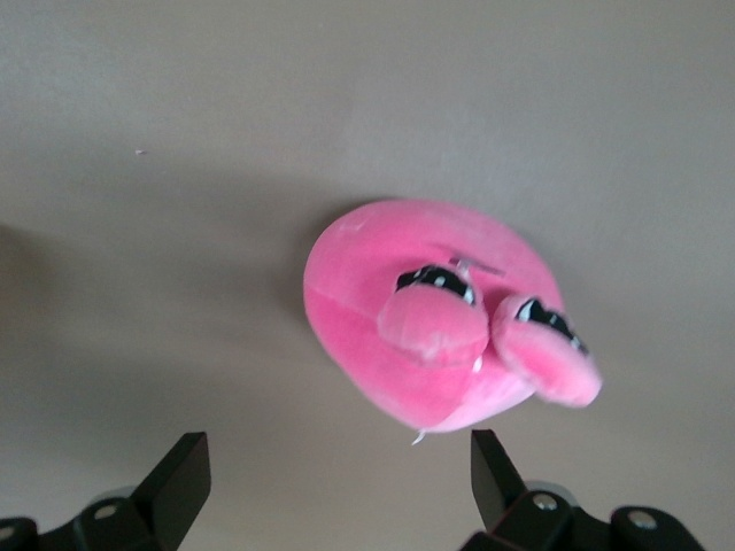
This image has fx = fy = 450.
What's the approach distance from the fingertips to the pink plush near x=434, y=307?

0.038 m in the pointing direction.

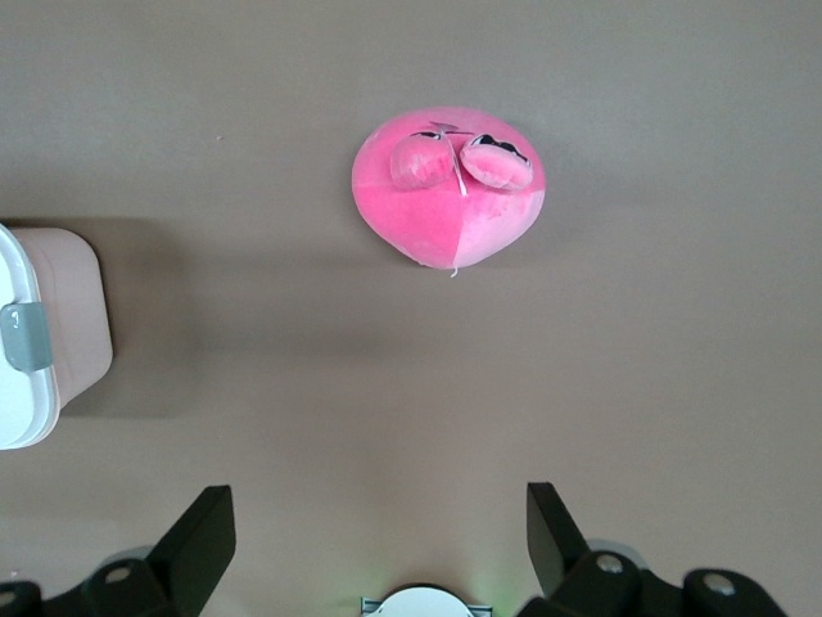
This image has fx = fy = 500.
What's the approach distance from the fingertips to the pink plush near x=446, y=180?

0.255 m in the pointing direction.

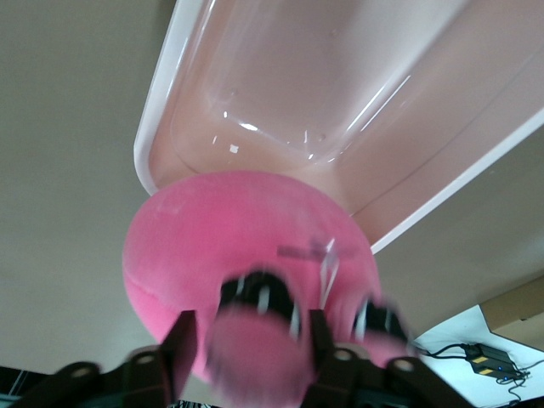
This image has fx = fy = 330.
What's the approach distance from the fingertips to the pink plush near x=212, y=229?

0.038 m in the pointing direction.

